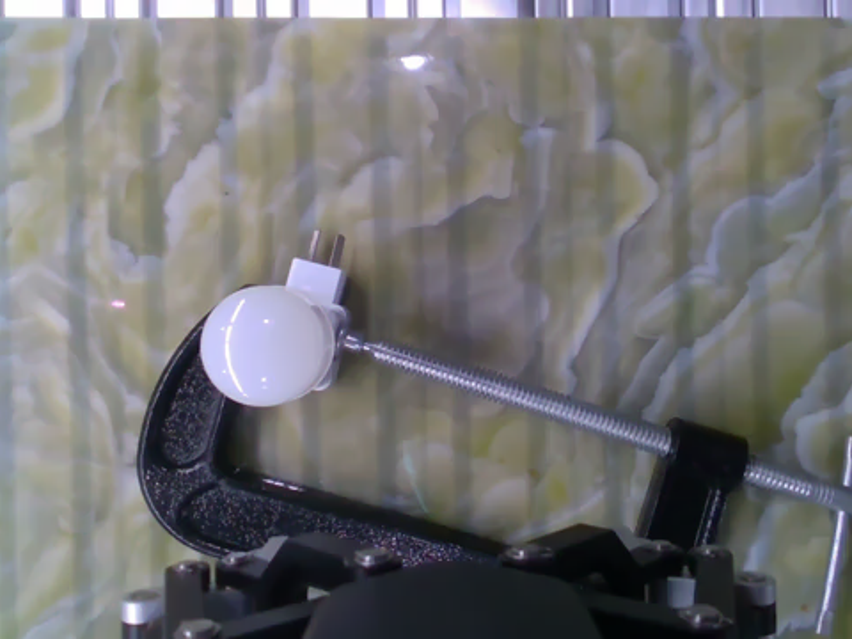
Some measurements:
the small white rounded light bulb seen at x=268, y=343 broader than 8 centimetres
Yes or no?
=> no
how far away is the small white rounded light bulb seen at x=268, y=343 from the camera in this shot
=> roughly 319 millimetres
